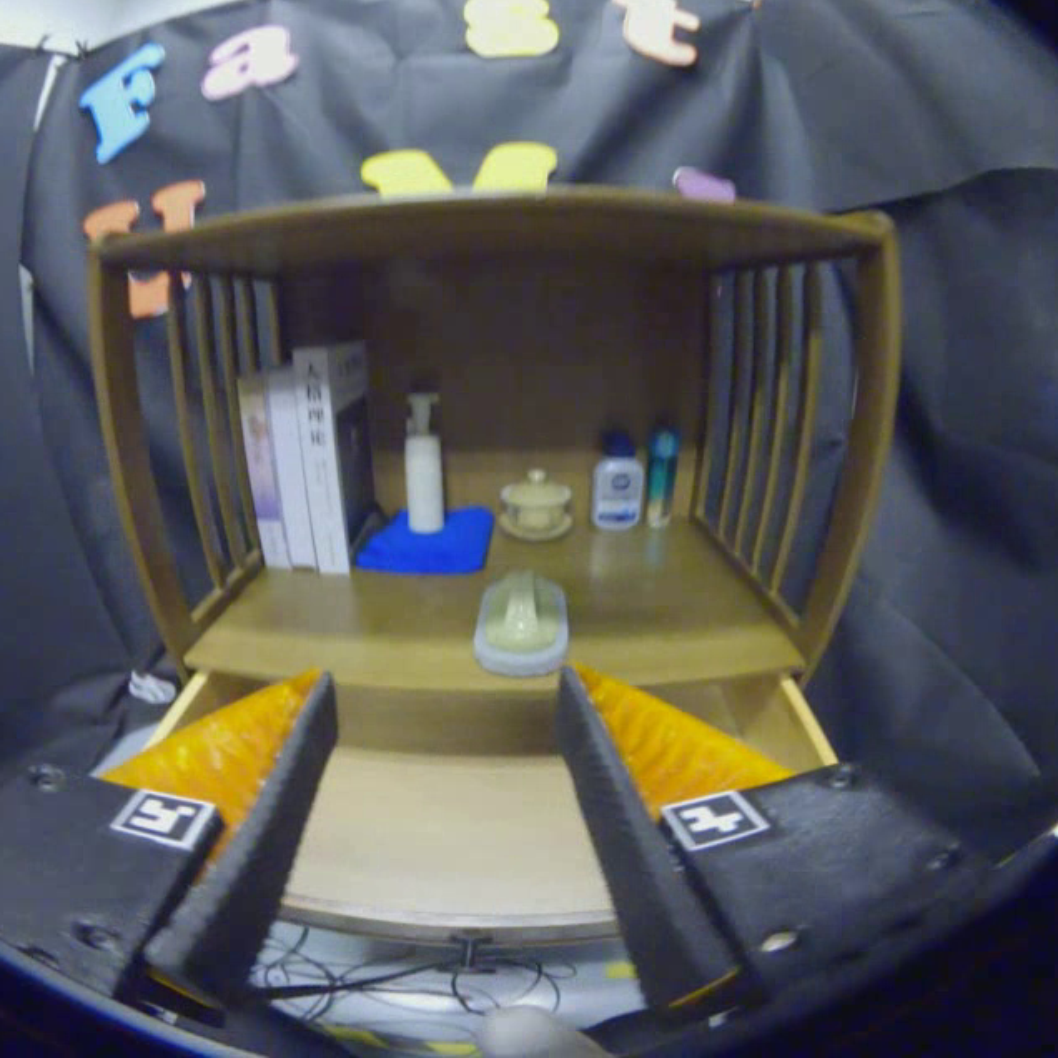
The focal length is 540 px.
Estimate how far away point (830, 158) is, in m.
0.661
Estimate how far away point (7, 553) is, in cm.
87.7
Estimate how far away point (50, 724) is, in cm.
92.4
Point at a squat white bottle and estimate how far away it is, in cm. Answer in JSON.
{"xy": [616, 478], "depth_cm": 62.5}
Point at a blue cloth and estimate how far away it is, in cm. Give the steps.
Location: (401, 553)
Edges: (370, 539), (489, 539)
Apparent span = 489 − 370 = 119 px
Real span ≈ 13.8 cm
Depth = focal length × real span ÷ apparent span = 540 × 13.8 ÷ 119 = 62.6 cm
